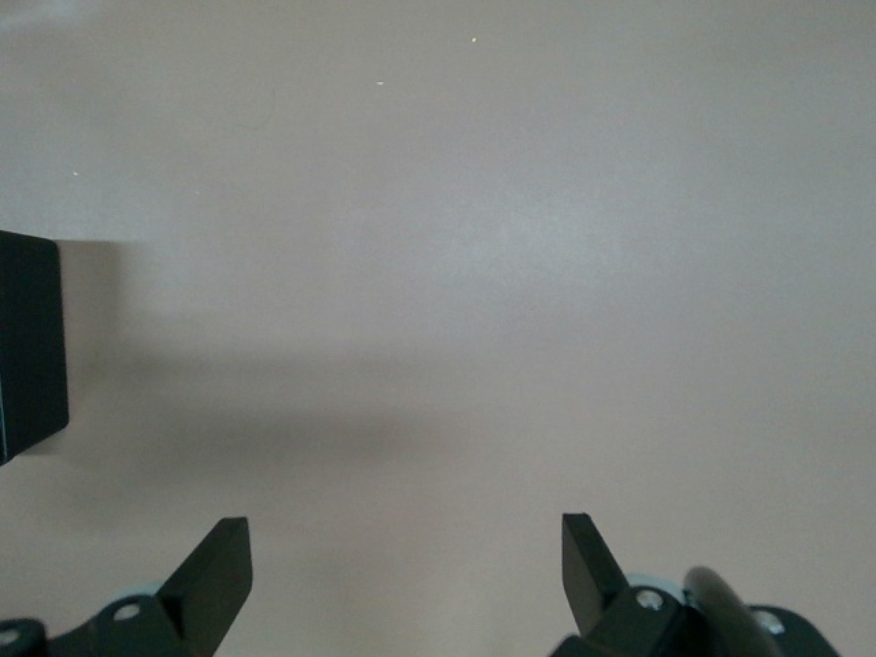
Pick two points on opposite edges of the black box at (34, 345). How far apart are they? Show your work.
True span ≈ 22.0 cm
Opposite edges: (34, 237), (34, 444)
Apparent span = 444 - 237 = 207 px
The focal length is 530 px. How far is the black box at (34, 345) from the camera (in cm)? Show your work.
Depth = focal length * true span / apparent span = 530 * 22.0 / 207 = 56.3 cm
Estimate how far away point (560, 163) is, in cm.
59.0
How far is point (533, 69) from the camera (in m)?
0.58
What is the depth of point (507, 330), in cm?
60.7
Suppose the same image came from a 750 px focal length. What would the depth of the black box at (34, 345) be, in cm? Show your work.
Depth = focal length * true span / apparent span = 750 * 22.0 / 207 = 79.7 cm
